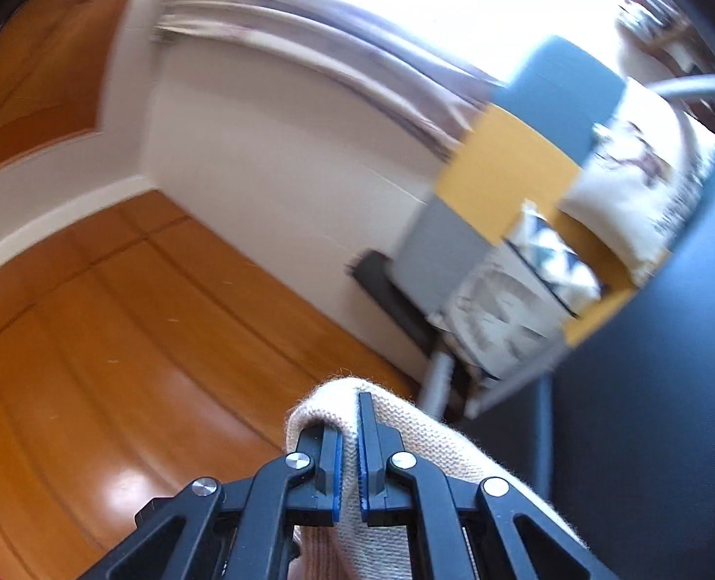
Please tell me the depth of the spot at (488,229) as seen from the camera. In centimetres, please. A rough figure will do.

85 centimetres

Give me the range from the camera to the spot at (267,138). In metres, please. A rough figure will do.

1.26 metres

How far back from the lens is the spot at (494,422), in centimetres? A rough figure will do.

45 centimetres

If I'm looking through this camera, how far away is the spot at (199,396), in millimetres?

957 millimetres

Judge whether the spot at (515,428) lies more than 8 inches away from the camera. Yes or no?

yes

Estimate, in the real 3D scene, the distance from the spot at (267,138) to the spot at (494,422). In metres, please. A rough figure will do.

1.43 metres

